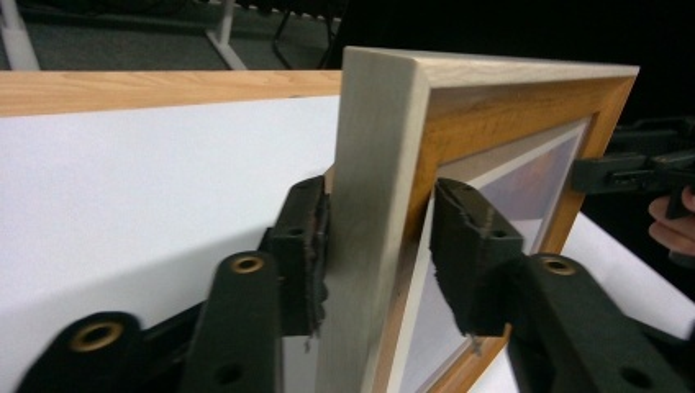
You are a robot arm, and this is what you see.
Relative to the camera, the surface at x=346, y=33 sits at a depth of 56.8 inches.
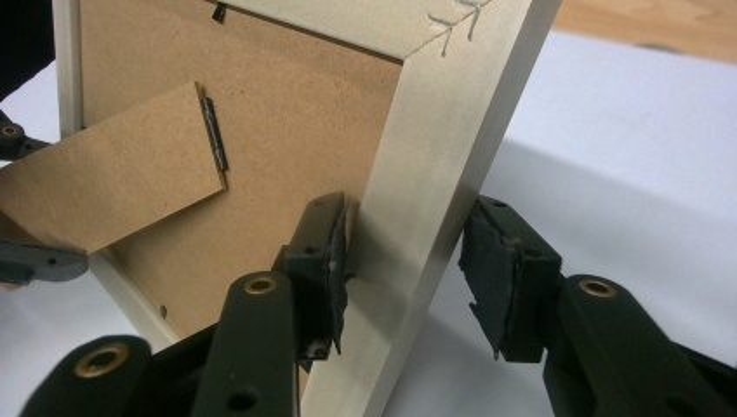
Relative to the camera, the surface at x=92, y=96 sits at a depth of 9.1 inches.
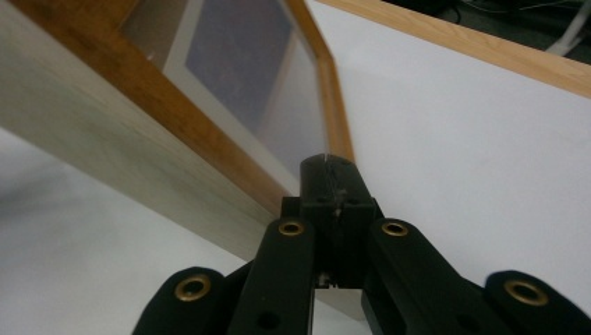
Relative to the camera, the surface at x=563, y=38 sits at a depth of 48.8 inches.
